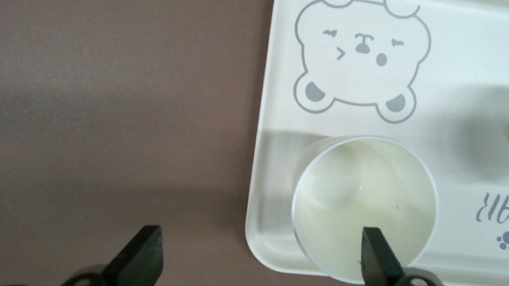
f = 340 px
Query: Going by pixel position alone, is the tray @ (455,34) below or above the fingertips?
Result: above
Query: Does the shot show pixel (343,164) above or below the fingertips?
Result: above
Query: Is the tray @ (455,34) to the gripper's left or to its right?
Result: right
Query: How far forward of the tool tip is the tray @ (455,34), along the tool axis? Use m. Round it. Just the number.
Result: 0.10
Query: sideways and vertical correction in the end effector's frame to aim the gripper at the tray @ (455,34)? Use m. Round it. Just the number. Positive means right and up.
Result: [0.14, 0.12]
